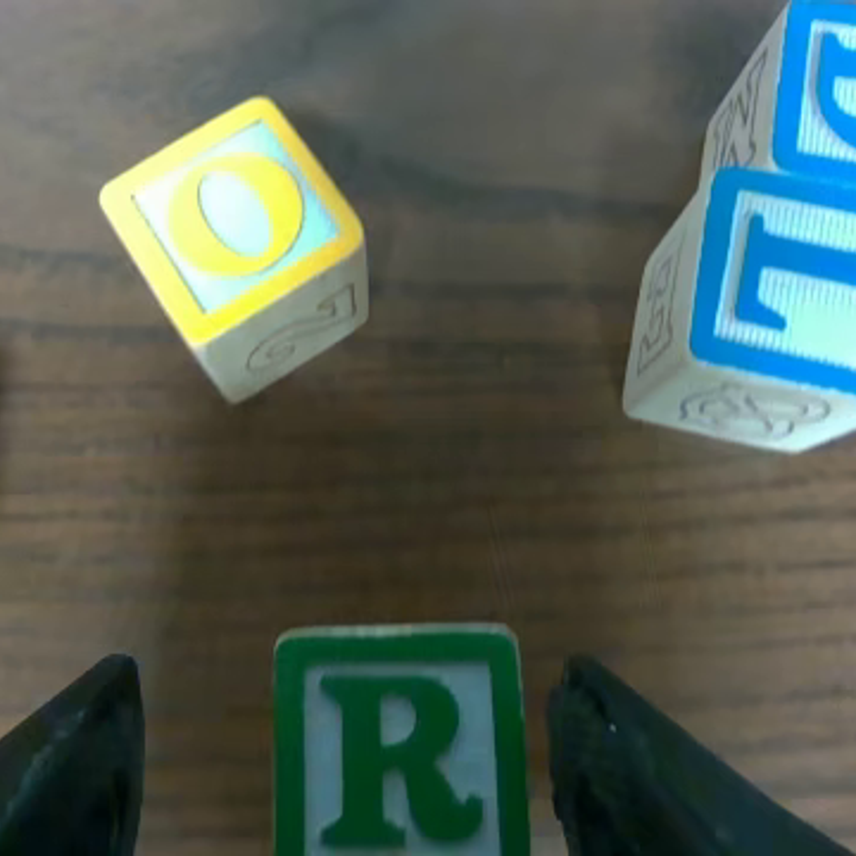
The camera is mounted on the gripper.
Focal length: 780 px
(1) If I flick the yellow-topped cube located at (231, 215) sideways toward whichever left-or-right border of the image is closest, does it go left or right?
Solution: left
(2) Suppose the green block located at (400, 712) gets towed away from the yellow-topped cube located at (231, 215). Which side of the green block located at (400, 712) is at the back, left or right?
Solution: left
